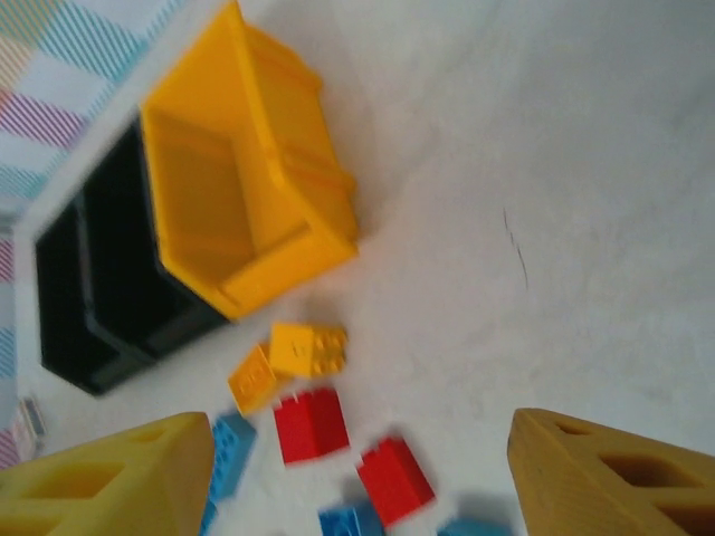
In image terms, to be aligned with the gripper, the yellow brick at column 306, row 351 must travel to the right.
Of the small blue brick at column 355, row 518 and the yellow-orange bin at column 251, row 189, the object with the larger distance to the gripper's fingertips is the yellow-orange bin.
Vertical direction of the yellow brick at column 306, row 351 from the yellow-orange bin at column 251, row 189 in the frame: down
